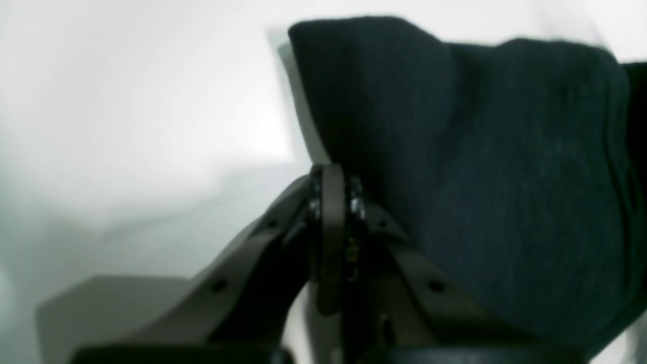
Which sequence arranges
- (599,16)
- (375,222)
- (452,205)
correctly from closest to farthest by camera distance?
1. (375,222)
2. (452,205)
3. (599,16)

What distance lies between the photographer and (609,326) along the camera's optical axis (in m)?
0.15

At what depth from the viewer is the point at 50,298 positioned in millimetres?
99

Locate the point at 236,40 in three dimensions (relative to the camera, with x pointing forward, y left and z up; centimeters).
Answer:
(12.1, 4.1, 6.4)

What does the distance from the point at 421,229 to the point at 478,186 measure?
38mm

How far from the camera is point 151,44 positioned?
4.43 inches

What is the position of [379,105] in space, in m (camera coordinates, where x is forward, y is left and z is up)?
(0.115, -0.021, 0.033)

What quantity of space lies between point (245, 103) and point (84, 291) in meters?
0.10

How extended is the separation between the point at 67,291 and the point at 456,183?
16.5 cm

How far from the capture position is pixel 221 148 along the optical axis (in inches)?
4.59

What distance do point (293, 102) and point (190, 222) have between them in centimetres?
6.8

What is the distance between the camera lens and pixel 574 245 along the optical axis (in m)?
0.15

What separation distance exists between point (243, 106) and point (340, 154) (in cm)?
4.7

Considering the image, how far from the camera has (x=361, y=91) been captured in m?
0.11

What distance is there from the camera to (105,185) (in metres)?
0.10

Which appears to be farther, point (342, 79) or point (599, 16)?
point (599, 16)

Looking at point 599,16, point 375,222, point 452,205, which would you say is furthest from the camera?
point 599,16

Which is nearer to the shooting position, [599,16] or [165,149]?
[165,149]

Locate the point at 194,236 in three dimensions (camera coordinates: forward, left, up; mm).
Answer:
(112, 55, -21)

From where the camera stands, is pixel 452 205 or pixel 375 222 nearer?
pixel 375 222

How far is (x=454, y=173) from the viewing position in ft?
0.42

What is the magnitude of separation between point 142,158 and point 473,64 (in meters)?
0.16

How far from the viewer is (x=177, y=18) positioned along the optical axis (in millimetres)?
116
